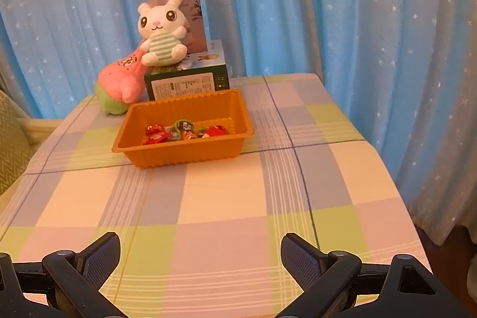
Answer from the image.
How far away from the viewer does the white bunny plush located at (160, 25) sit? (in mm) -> 672
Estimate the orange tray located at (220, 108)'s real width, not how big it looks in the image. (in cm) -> 27
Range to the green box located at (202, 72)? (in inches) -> 27
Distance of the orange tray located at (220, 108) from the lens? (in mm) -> 718
